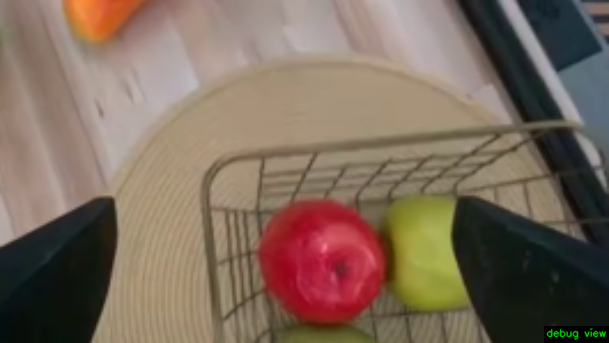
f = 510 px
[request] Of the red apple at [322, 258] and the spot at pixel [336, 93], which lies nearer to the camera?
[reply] Of the red apple at [322, 258] and the spot at pixel [336, 93], the camera is closer to the red apple at [322, 258].
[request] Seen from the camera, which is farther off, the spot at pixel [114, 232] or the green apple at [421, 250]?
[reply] As for the spot at pixel [114, 232] and the green apple at [421, 250], the farther away is the green apple at [421, 250].
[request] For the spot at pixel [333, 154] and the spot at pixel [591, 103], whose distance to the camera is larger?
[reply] Looking at the spot at pixel [333, 154] and the spot at pixel [591, 103], the one further back is the spot at pixel [591, 103].
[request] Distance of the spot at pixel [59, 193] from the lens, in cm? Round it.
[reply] In camera coordinates, the spot at pixel [59, 193] has a depth of 37 centimetres.
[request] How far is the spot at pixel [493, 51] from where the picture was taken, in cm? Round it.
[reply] Looking through the camera, the spot at pixel [493, 51] is about 43 centimetres away.
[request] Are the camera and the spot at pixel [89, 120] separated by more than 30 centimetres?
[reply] yes
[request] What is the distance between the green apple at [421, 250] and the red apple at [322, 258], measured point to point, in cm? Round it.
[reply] Between the green apple at [421, 250] and the red apple at [322, 258], the distance is 6 centimetres.
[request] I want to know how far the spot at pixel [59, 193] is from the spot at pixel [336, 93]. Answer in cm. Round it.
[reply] In the real scene, the spot at pixel [59, 193] and the spot at pixel [336, 93] are separated by 23 centimetres, point to point.
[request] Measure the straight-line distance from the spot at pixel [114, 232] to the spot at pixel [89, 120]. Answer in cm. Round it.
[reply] As the crow flies, the spot at pixel [114, 232] to the spot at pixel [89, 120] is 31 centimetres.
